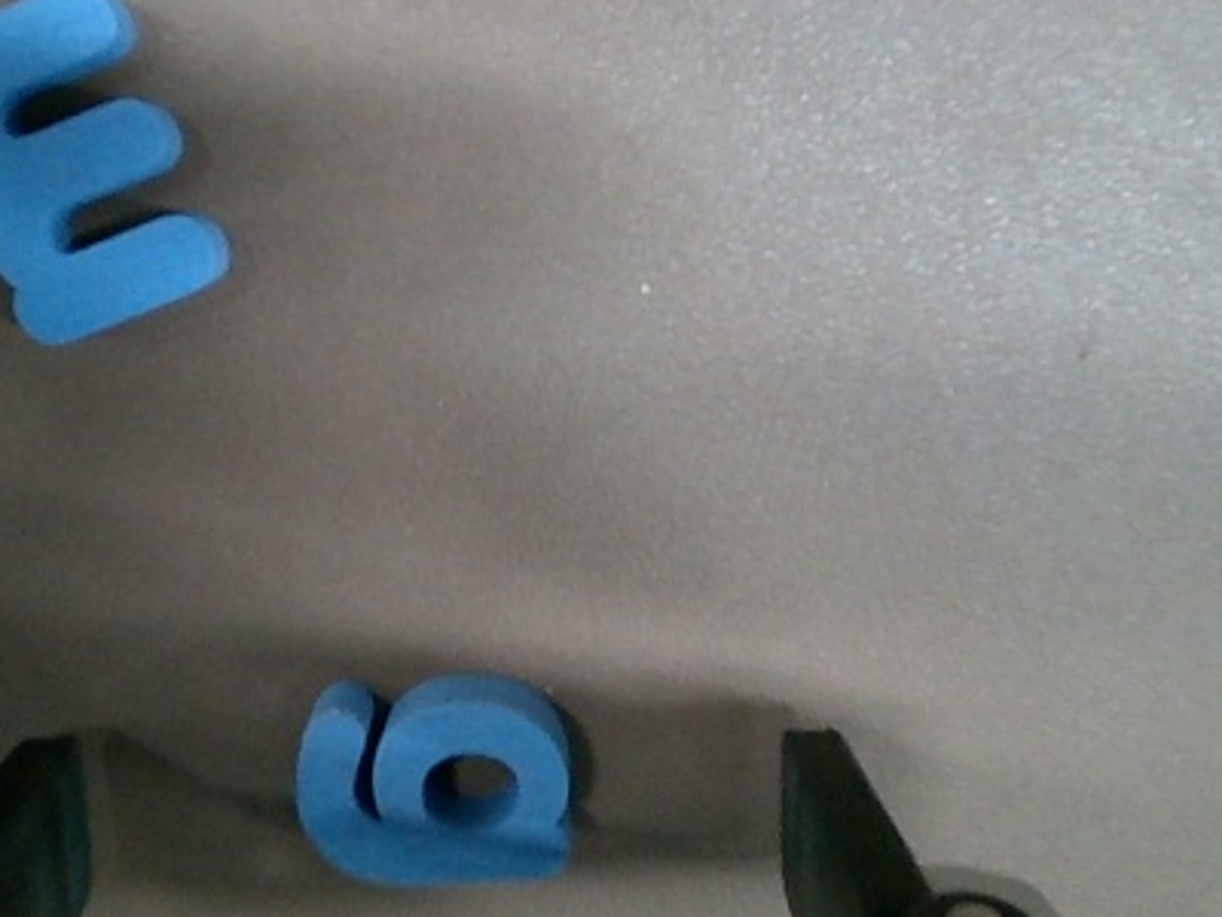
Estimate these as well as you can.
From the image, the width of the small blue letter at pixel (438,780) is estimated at 0.033 meters.
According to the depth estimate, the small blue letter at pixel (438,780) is 0.146 meters from the camera.
